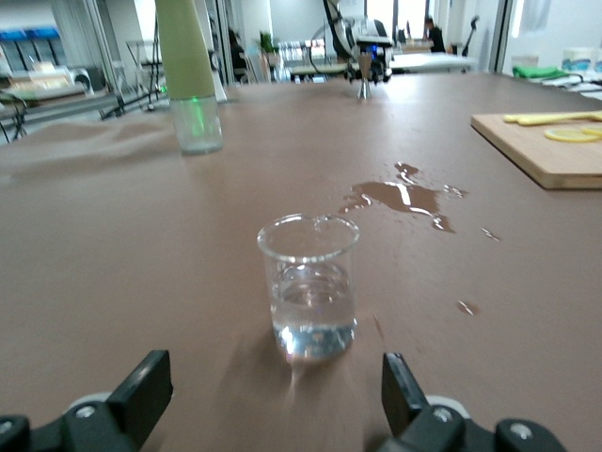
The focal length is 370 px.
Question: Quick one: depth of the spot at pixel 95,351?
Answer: 19.6 cm

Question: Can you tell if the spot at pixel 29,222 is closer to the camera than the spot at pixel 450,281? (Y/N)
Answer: N

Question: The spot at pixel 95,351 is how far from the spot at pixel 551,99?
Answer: 100.6 cm

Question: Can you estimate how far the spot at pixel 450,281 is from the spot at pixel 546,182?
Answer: 21.1 cm

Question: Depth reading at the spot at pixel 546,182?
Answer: 36.1 cm

